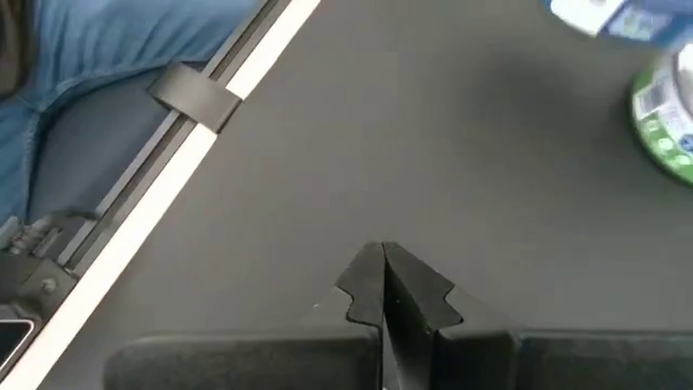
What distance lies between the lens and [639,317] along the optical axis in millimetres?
155

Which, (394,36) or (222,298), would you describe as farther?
(394,36)

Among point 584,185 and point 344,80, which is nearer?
point 584,185

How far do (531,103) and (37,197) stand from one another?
62.2 centimetres

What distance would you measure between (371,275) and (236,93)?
159 mm

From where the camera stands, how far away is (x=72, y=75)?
1.630 feet

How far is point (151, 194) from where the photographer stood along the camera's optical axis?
7.56 inches

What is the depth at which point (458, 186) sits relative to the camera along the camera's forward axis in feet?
0.58

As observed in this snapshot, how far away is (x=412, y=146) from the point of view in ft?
0.60

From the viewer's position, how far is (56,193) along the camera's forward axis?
49.0 cm

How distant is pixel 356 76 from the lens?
198 mm

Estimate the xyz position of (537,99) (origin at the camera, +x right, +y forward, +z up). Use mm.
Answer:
(101, 185, 52)

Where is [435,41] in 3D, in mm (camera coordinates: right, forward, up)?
(50, 199, 89)

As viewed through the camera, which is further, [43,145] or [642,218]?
[43,145]

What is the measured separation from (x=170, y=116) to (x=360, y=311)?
0.623ft

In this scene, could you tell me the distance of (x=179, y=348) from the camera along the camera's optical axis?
3.3 centimetres
